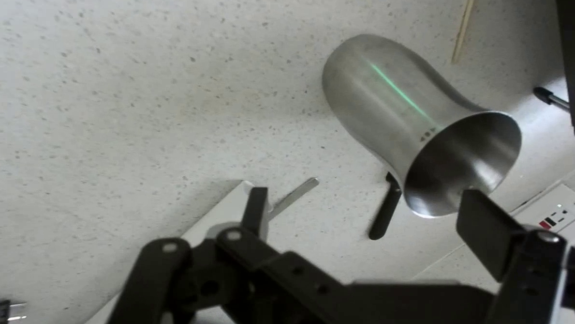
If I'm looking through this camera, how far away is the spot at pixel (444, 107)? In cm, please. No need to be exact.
21 cm.

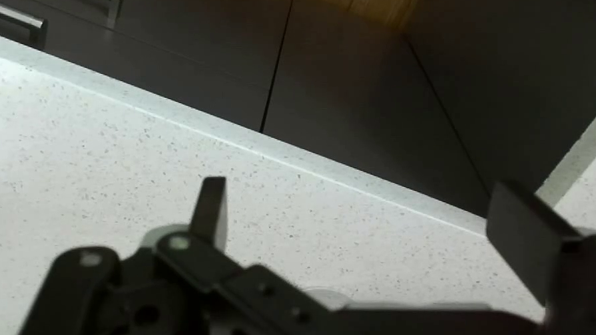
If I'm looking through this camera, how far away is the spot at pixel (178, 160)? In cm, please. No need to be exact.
45 cm.

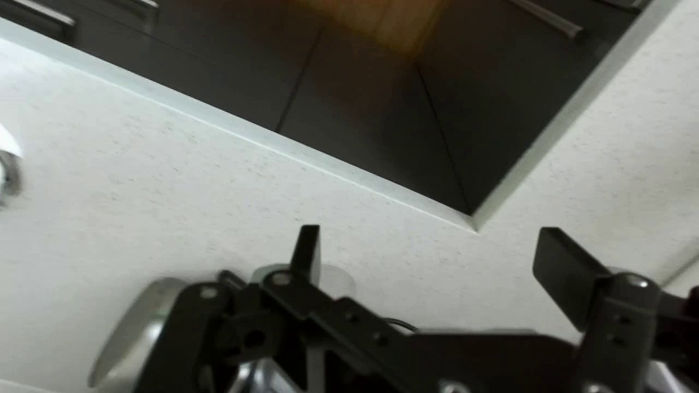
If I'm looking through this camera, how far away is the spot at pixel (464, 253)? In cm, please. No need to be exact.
50 cm.

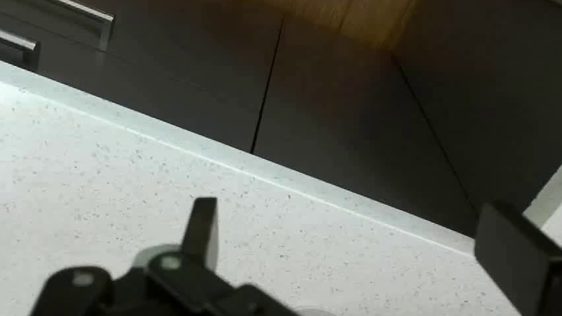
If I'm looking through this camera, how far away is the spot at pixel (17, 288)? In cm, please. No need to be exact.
52 cm.

